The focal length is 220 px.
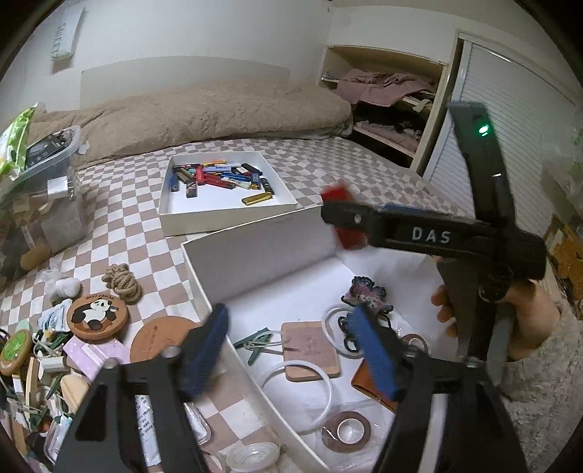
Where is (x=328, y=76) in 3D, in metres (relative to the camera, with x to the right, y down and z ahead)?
(0.261, -1.130, 1.125)

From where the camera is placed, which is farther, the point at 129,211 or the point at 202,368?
the point at 129,211

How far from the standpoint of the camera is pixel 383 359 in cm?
7.7

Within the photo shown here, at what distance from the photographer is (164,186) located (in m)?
0.417

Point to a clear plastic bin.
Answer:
[36, 204]

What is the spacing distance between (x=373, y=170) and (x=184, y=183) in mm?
713

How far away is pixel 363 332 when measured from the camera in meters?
0.101

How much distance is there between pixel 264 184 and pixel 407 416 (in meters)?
0.569

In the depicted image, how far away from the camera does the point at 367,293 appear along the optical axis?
324 millimetres

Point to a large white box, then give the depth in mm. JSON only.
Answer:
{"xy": [255, 247], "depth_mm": 273}

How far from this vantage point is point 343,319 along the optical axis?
0.919ft

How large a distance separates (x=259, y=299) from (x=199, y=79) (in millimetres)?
1118

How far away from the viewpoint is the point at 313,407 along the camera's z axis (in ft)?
0.657

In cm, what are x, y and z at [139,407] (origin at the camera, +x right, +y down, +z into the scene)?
(-14.4, 15.3, 13.8)

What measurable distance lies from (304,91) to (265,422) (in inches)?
52.90

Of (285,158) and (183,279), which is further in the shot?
(285,158)

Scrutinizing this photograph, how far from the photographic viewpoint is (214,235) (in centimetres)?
22.6

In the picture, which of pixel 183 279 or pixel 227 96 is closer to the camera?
pixel 183 279

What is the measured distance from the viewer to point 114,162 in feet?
1.866

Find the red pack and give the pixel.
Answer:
(351, 238)

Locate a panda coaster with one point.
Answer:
[97,317]
